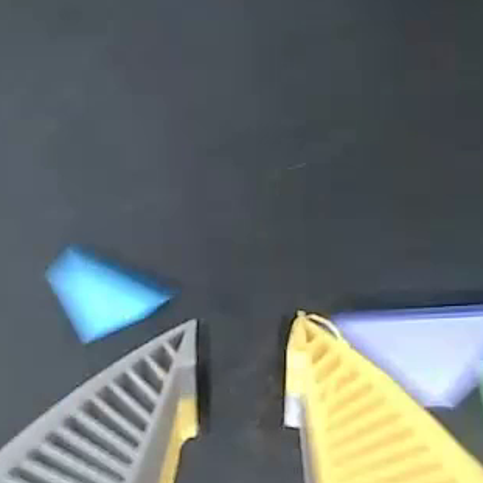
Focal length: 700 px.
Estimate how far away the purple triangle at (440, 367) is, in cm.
24.7
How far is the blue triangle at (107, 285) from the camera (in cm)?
27.5
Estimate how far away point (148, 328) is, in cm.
27.7
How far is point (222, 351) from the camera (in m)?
0.265
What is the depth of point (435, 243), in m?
0.229
